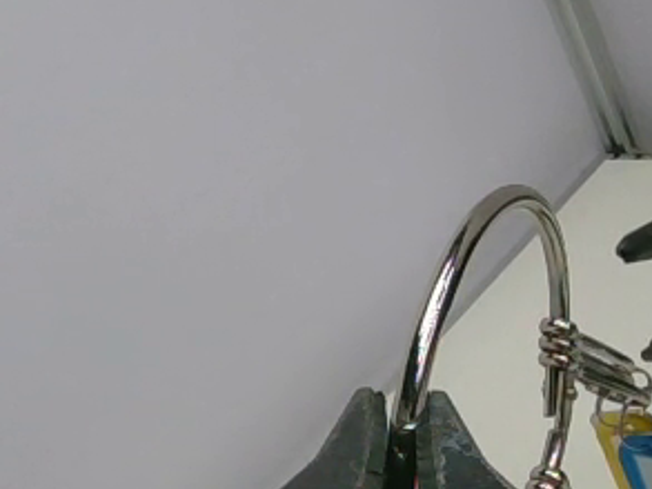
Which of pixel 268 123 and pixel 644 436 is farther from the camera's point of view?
pixel 268 123

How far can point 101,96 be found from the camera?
0.668 metres

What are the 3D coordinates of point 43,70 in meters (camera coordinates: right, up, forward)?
(-0.198, 0.122, 0.645)

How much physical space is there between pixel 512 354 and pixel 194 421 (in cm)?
28.0

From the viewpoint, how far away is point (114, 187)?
67.9cm

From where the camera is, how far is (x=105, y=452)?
69.2cm

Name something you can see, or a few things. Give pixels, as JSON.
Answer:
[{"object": "ring", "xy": [466, 267]}]

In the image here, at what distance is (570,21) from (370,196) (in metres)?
0.301

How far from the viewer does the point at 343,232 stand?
79.6cm

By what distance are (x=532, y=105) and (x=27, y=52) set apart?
0.503m

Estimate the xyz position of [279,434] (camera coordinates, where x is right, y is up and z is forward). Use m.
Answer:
(-0.041, -0.170, 0.777)

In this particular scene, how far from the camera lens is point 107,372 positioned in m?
0.689

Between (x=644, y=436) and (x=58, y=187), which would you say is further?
(x=58, y=187)

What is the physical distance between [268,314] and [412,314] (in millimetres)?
160

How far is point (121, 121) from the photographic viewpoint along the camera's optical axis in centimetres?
67.8

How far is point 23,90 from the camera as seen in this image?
638 mm

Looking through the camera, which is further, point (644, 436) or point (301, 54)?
point (301, 54)

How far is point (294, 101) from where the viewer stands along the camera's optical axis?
2.484ft
